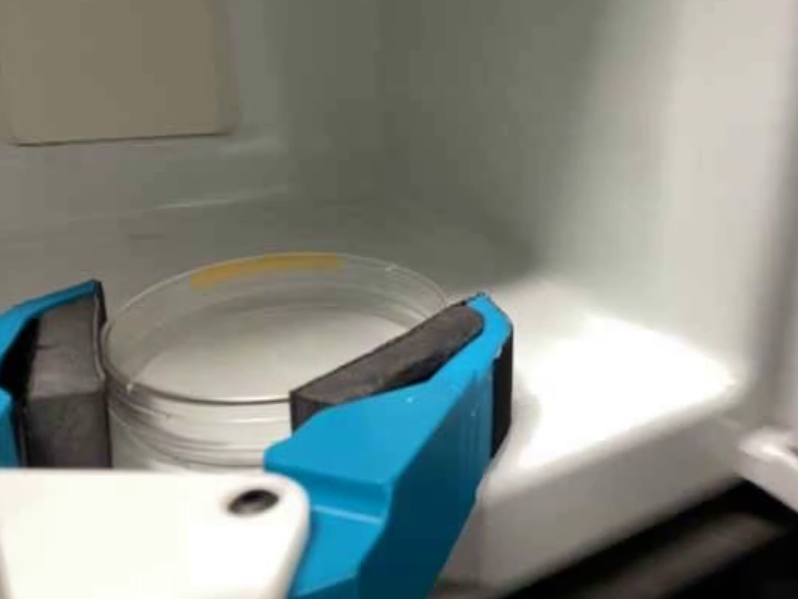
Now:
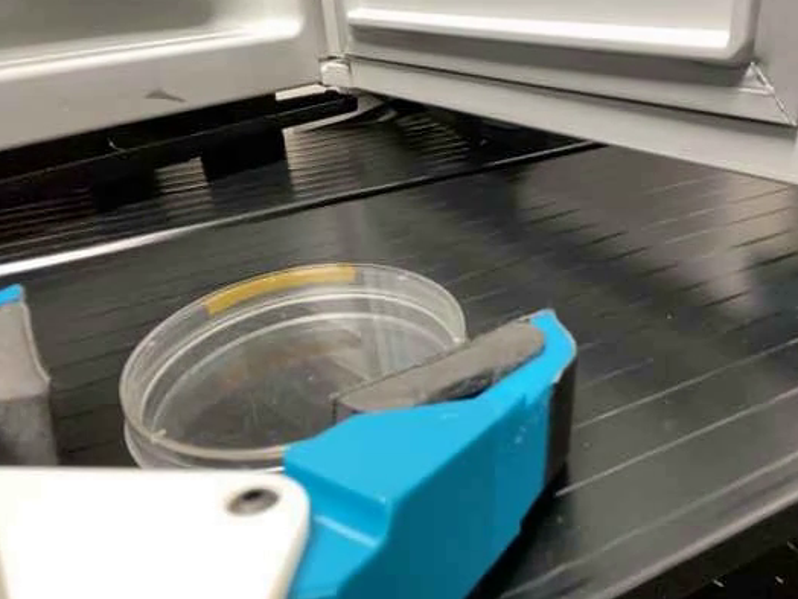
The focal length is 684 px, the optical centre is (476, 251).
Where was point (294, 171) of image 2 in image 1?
out of view
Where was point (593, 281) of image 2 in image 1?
out of view
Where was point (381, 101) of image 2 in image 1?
out of view
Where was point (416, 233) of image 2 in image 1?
out of view
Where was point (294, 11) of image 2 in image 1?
[732, 347]
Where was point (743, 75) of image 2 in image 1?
out of view
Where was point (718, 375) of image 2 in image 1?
out of view
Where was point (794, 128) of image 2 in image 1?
out of view
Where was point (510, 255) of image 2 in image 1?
out of view
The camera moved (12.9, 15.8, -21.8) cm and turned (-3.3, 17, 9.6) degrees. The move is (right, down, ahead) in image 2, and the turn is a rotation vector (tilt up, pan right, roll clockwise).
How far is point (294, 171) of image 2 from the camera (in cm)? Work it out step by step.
Match in image 1: out of view, so can't triangulate
Estimated depth ≈ 39.8 cm
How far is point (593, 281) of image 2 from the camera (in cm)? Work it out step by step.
Match in image 1: out of view, so can't triangulate
Estimated depth ≈ 25.6 cm
